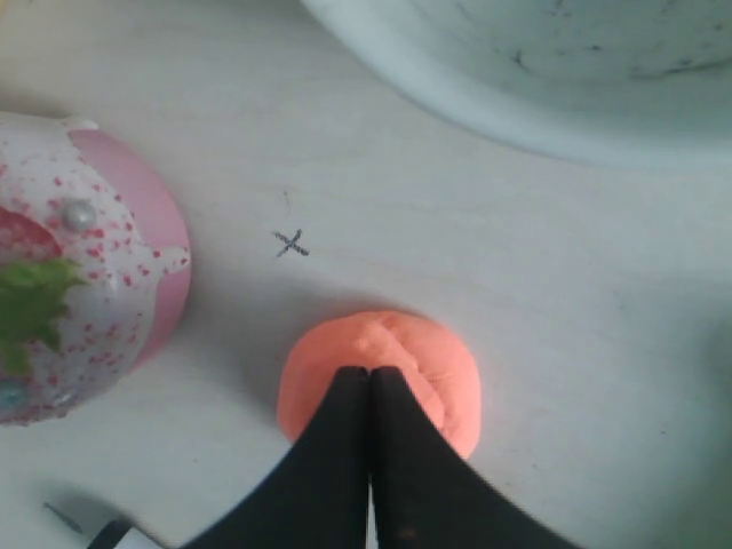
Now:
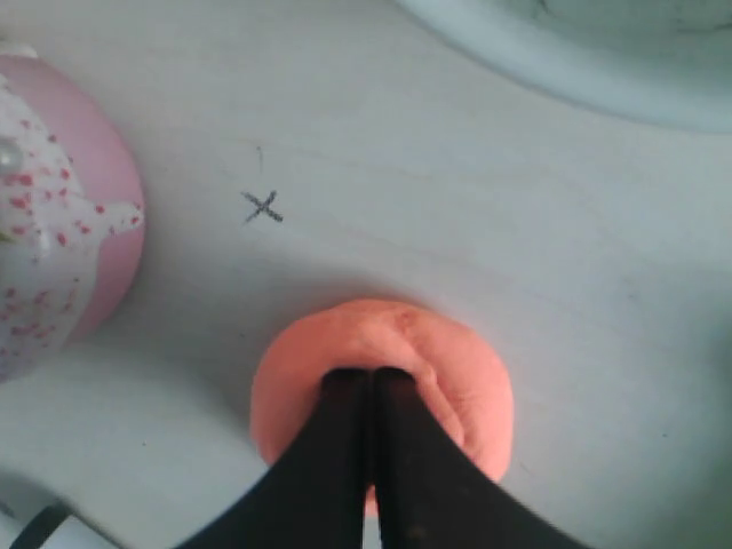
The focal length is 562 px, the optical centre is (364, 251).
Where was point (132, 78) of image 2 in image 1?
[176, 141]
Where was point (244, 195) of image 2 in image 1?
[274, 234]
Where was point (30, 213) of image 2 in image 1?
[102, 260]
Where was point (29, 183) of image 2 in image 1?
[101, 236]
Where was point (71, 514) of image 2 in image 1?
[132, 526]
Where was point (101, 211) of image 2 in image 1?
[157, 255]
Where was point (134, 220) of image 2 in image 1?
[183, 261]
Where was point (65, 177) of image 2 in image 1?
[129, 229]
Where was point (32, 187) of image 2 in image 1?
[104, 238]
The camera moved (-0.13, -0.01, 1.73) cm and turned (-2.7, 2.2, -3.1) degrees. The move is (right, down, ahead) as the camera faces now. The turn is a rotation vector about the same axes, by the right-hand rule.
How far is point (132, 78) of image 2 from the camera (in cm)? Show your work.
In image 1: (176, 141)
Lens distortion: small
Corrected for the turn = (176, 141) rotated by (2.7, -2.2, 3.1) degrees = (157, 101)
Shift in x = 157 - 132 = 25 px
Pixels from centre = 157 - 364 = -207 px
Depth = (focal length * move right - pixels from centre * move ahead) / shift = (562 * (-0.13) - (-207) * 1.73) / 25 = (-73.06 - (-358.11)) / 25 = 285.05 / 25 = 11.4 cm
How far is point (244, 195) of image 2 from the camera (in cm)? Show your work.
In image 1: (274, 234)
Lens distortion: small
Corrected for the turn = (274, 234) rotated by (2.7, -2.2, 3.1) degrees = (253, 202)
Shift in x = 253 - 244 = 9 px, too small to triangulate
Depth ~ 12.0 cm
